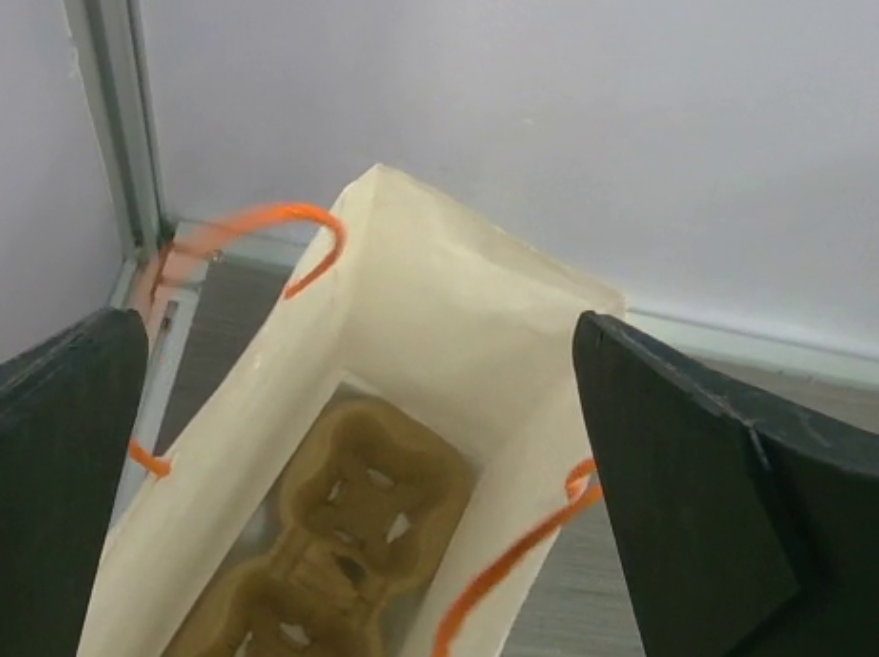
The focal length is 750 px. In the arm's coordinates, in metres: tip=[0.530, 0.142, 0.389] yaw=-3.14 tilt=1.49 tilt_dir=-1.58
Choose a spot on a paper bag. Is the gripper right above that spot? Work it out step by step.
Paper bag: at (439, 315)
Spot straight below the gripper: (281, 608)
Gap right in the image ≈ 0.060 m
Gap up in the image ≈ 0.103 m
Image right, in the arm's axes = (cos(yaw), sin(yaw)) = (cos(-3.14), sin(-3.14)) = (-1.000, -0.002)
Image up, in the arm's axes = (-sin(yaw), cos(yaw)) = (0.002, -1.000)
Move = gap right * image right + gap up * image up = 0.060 * (-1.000, -0.002) + 0.103 * (0.002, -1.000) = (-0.060, -0.103) m
New position = tip + move = (0.530, 0.142) + (-0.060, -0.103) = (0.470, 0.039) m
Distance to move = sqrt((-0.060)^2 + (-0.103)^2) = 0.119 m
Lined up (within 0.02 m)? 0.119 >= 0.02, so no
